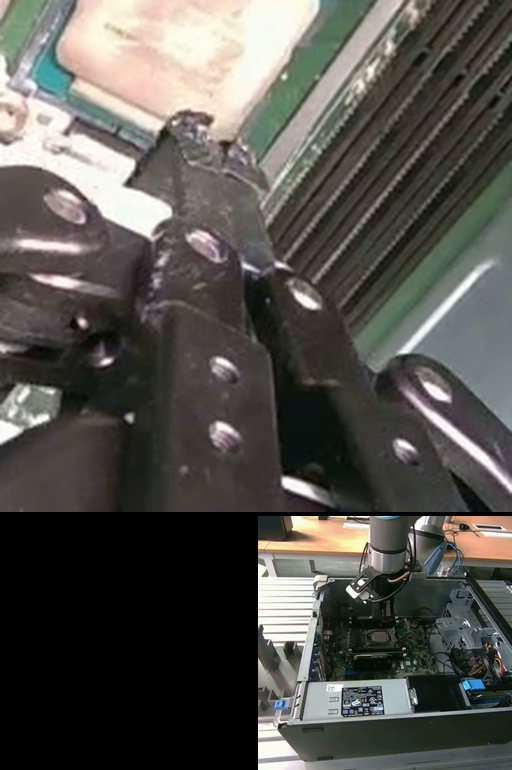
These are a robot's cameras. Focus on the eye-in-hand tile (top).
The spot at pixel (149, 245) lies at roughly 12.0 cm from the camera.
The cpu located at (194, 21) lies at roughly 18.4 cm from the camera.
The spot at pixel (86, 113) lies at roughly 19.5 cm from the camera.
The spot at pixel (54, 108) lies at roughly 19.5 cm from the camera.
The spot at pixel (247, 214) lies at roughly 14.5 cm from the camera.
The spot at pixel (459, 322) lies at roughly 23.0 cm from the camera.
